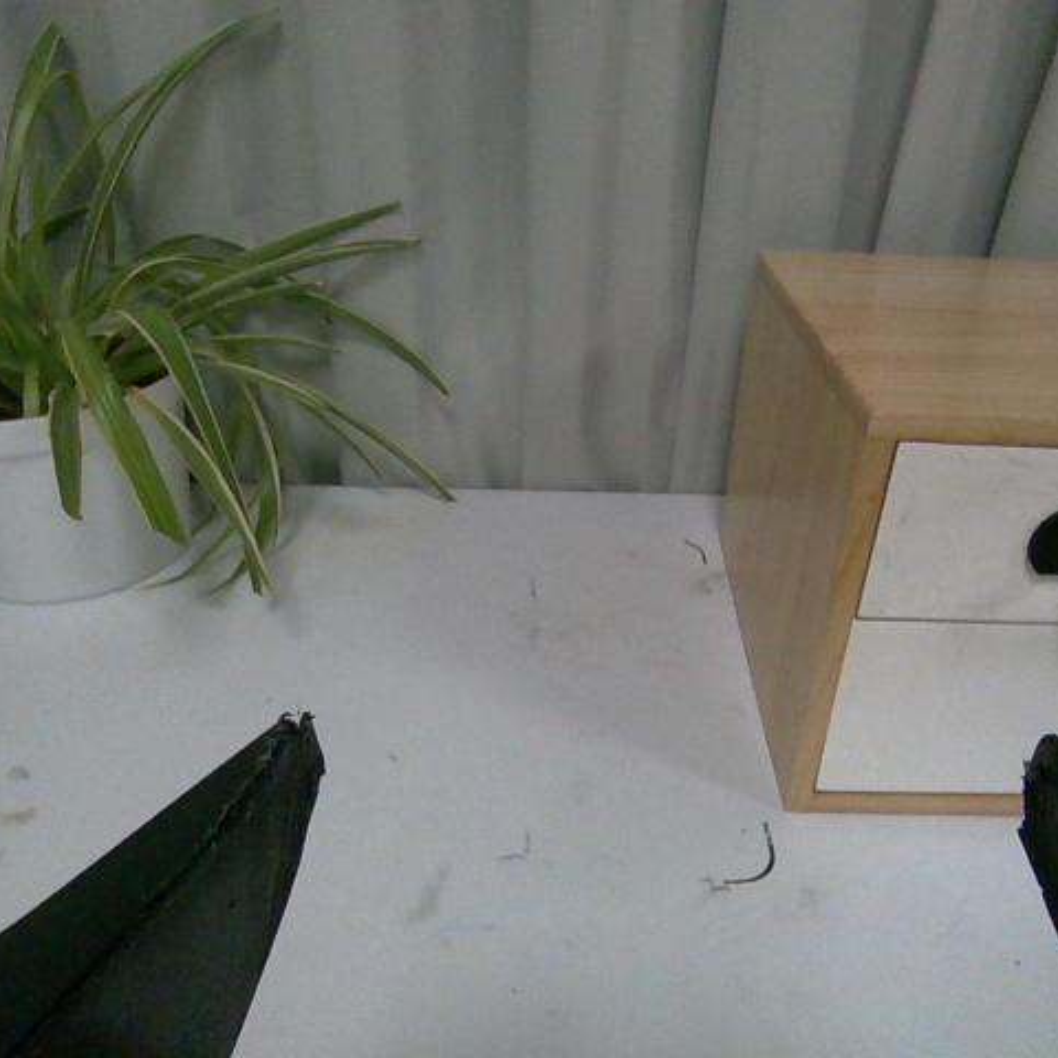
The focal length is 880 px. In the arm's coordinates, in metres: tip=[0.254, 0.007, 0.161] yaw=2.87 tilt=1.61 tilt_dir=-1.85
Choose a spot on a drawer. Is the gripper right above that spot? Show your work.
Drawer: at (979, 541)
Going straight down, the gripper lands: below the picture
Error right in the picture: about 0.153 m
Error up in the picture: about 0.222 m
Picture right, in the arm's axes = (cos(yaw), sin(yaw)) = (cos(2.87), sin(2.87)) = (-0.963, 0.268)
Picture up, in the arm's axes = (-sin(yaw), cos(yaw)) = (-0.268, -0.963)
Move = error right * picture right + error up * picture up = 0.153 * (-0.963, 0.268) + 0.222 * (-0.268, -0.963) = (-0.207, -0.173) m
New position = tip + move = (0.254, 0.007) + (-0.207, -0.173) = (0.047, -0.166) m
Distance to move = sqrt((-0.207)^2 + (-0.173)^2) = 0.270 m
Lined up (within 0.02 m)? 0.270 >= 0.02, so no
